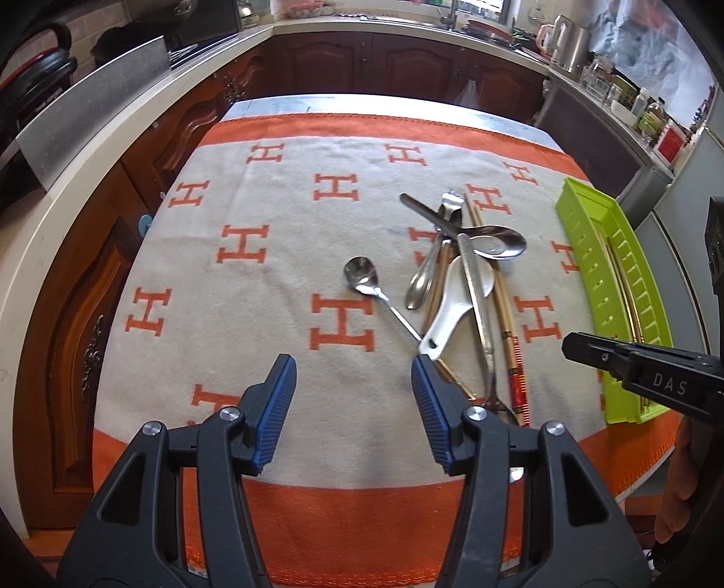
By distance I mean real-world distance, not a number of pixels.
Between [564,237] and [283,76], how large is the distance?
1.043m

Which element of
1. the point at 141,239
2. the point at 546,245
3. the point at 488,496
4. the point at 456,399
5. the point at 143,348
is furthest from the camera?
the point at 141,239

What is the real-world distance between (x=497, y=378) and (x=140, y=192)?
49.5cm

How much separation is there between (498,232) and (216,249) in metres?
0.264

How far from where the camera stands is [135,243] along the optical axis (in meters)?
0.314

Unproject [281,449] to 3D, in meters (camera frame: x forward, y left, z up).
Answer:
(0.154, 0.047, -0.107)

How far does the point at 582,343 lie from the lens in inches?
5.29

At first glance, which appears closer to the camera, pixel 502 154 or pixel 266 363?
pixel 266 363

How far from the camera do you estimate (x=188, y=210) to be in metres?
0.258

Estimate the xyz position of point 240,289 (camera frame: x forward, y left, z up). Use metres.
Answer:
(0.213, 0.093, -0.004)

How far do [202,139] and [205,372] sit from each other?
350 mm

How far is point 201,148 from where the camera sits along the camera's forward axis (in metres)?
0.324

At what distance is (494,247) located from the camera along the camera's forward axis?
0.230 meters

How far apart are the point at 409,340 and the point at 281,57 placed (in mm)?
1066

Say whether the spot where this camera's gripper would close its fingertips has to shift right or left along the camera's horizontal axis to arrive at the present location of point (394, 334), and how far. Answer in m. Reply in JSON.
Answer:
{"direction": "right", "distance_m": 0.029}

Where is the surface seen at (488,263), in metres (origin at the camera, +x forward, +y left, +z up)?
(0.226, -0.118, 0.018)

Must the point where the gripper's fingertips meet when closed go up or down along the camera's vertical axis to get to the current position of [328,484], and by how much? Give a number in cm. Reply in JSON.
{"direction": "down", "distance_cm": 9.3}

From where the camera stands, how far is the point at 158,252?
229 mm

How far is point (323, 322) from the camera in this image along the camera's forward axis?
202mm

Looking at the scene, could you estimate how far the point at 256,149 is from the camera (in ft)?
1.036

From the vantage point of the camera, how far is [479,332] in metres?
0.197

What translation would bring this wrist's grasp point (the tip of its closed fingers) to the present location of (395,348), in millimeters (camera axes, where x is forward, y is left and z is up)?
(64, -30, -11)

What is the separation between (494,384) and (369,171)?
0.249 meters

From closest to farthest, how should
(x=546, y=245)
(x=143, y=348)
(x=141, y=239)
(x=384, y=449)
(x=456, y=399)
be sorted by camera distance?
(x=456, y=399)
(x=384, y=449)
(x=143, y=348)
(x=546, y=245)
(x=141, y=239)

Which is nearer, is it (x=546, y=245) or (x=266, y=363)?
(x=266, y=363)

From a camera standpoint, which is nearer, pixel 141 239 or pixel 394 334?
pixel 394 334

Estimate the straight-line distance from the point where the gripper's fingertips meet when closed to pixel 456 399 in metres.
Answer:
0.057
